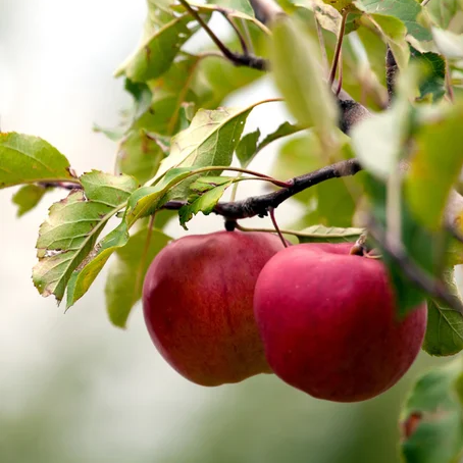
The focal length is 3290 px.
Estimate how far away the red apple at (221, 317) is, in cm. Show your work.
Endpoints: (213, 232), (213, 386)
Real size: about 6.9 cm
Size in pixels = 386 - 232 = 154 px
Depth = focal length * real size / size in pixels = 3290 * 6.9 / 154 = 147.4 cm
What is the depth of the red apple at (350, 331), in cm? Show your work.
Endpoints: (255, 319), (427, 319)
Real size: about 7.3 cm
Size in pixels = 427 - 255 = 172 px
Depth = focal length * real size / size in pixels = 3290 * 7.3 / 172 = 139.6 cm
